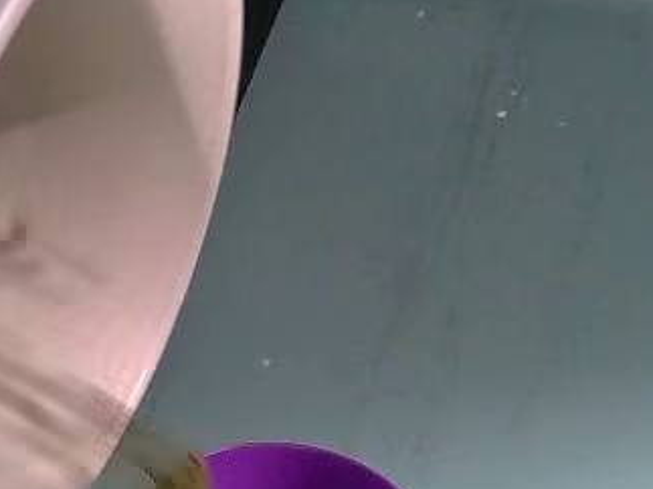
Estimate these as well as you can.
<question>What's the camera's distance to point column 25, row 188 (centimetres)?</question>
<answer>About 19.9 cm</answer>
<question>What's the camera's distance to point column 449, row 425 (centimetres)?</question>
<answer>About 75.4 cm</answer>
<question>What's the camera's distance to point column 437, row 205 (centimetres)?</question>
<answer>About 81.9 cm</answer>
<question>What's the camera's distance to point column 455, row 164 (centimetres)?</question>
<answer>About 83.3 cm</answer>
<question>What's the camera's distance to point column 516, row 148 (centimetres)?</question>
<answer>About 83.9 cm</answer>
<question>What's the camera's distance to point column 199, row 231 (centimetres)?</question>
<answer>About 20.8 cm</answer>
